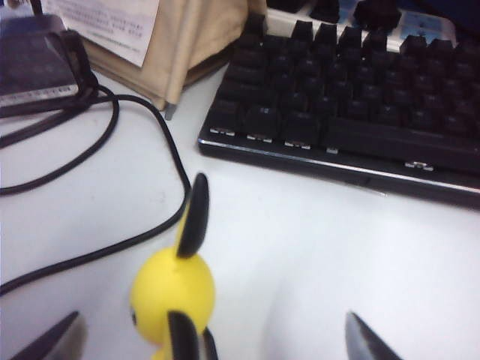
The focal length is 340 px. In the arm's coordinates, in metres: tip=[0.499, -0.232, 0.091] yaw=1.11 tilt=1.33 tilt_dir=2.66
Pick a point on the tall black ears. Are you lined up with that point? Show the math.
Tall black ears: pixel (194, 217)
Where the gripper would land if lowered vertically: (212, 328)
Offset right in the picture ≈ -0.009 m
Offset up in the picture ≈ 0.029 m
Picture right, in the arm's axes = (cos(yaw), sin(yaw)) = (cos(1.11), sin(1.11)) = (0.445, 0.896)
Picture up, in the arm's axes = (-sin(yaw), cos(yaw)) = (-0.896, 0.445)
Move = offset right × picture right + offset up × picture up = -0.009 × (0.445, 0.896) + 0.029 × (-0.896, 0.445) = (-0.030, 0.005) m
Target = tip + move = (0.499, -0.232) + (-0.030, 0.005) = (0.469, -0.227) m
Distance to move = √((-0.030)² + 0.005²) = 0.030 m
Lined up (within 0.02 m)? 0.030 ≥ 0.02, so no
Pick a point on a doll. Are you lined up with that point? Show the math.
Doll: pixel (172, 295)
Where the gripper would land if lowered vertically: (212, 328)
Offset right in the picture ≈ -0.014 m
Offset up in the picture ≈ 0.011 m
Picture right, in the arm's axes = (cos(yaw), sin(yaw)) = (cos(1.11), sin(1.11)) = (0.445, 0.896)
Picture up, in the arm's axes = (-sin(yaw), cos(yaw)) = (-0.896, 0.445)
Move = offset right × picture right + offset up × picture up = -0.014 × (0.445, 0.896) + 0.011 × (-0.896, 0.445) = (-0.016, -0.008) m
Target = tip + move = (0.499, -0.232) + (-0.016, -0.008) = (0.483, -0.240) m
Distance to move = √((-0.016)² + (-0.008)²) = 0.018 m
Lined up (within 0.02 m)? 0.018 < 0.02, so yes
